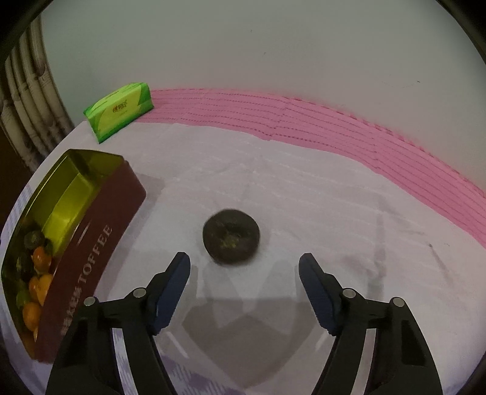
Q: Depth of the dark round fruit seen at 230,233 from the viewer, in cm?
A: 13.7 centimetres or so.
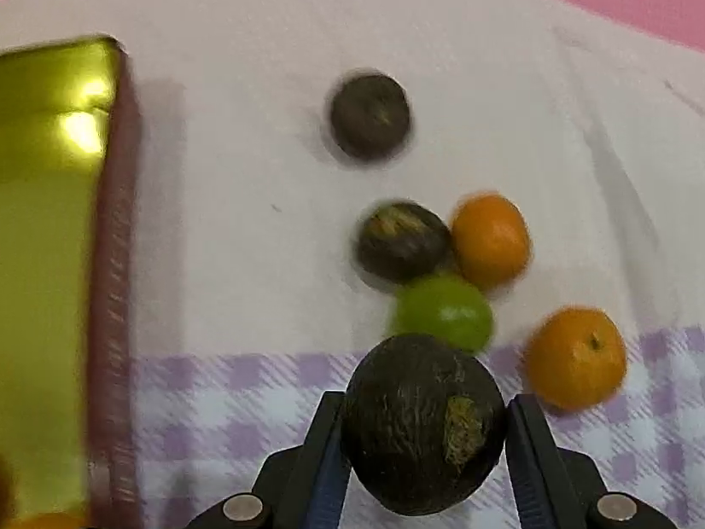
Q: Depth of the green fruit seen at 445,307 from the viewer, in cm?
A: 17.8 centimetres or so.
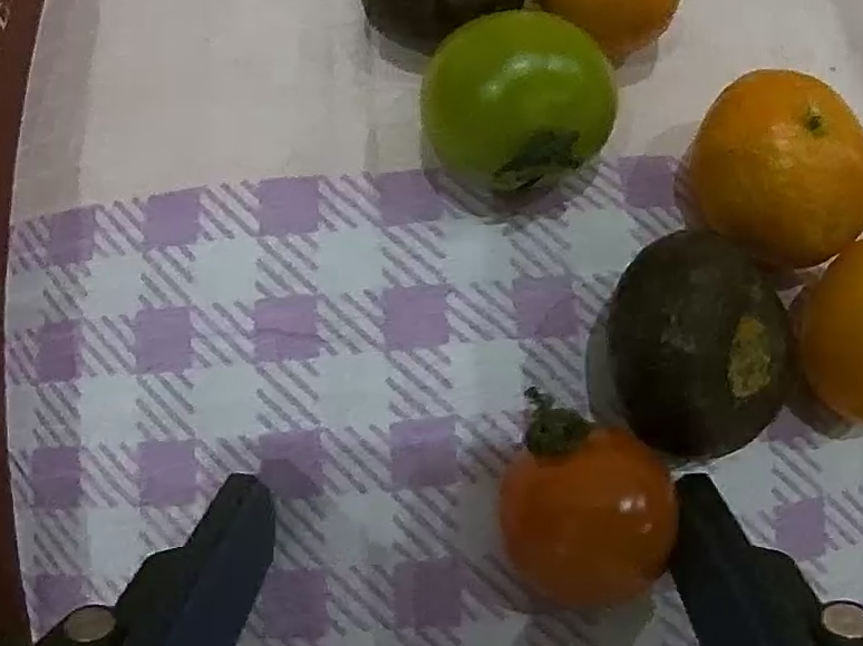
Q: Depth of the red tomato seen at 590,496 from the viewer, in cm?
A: 9.8 centimetres or so.
